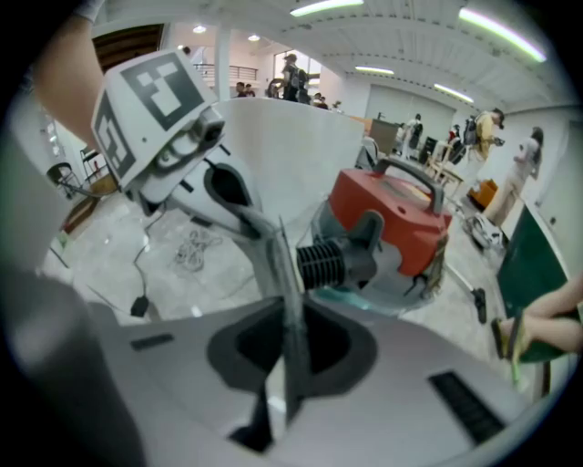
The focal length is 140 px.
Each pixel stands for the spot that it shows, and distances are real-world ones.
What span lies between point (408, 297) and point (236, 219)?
0.260 metres

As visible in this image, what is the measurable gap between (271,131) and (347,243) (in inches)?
17.07

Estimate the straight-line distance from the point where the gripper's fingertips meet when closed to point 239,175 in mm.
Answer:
129

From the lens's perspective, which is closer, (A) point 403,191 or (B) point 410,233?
(B) point 410,233

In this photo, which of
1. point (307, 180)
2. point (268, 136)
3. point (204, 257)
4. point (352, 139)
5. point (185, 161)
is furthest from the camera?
point (352, 139)

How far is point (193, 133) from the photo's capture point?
0.082 metres

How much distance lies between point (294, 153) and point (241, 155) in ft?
0.809

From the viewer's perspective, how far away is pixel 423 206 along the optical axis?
159mm

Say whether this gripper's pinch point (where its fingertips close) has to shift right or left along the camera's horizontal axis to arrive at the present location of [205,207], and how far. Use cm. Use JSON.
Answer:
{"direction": "left", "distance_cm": 7.3}

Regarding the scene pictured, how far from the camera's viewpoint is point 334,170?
38.62 inches

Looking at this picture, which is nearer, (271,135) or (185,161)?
(185,161)

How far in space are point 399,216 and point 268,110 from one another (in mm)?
446

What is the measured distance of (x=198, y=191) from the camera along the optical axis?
0.100 metres

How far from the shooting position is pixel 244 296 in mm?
459

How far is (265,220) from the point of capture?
136 mm

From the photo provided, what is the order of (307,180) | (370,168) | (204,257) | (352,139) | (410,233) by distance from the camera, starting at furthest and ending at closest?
(370,168), (352,139), (307,180), (204,257), (410,233)

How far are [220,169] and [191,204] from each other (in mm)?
49

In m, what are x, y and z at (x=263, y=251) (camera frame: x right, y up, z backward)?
(-0.036, -0.025, -0.146)

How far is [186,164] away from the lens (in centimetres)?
8.7

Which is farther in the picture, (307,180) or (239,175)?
(307,180)

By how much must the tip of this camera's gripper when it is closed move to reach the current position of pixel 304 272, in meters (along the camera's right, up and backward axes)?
(0.015, 0.009, -0.027)

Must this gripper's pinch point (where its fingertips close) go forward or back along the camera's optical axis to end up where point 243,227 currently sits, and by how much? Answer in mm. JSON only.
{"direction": "forward", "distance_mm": 31}

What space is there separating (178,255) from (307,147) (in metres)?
0.798

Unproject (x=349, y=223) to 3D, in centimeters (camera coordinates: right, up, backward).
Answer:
(7.3, 0.7, -18.2)

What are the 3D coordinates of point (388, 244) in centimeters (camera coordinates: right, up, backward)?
(10.8, -1.9, -14.3)

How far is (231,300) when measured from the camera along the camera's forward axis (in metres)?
0.442

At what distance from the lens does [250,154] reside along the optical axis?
37.9 cm
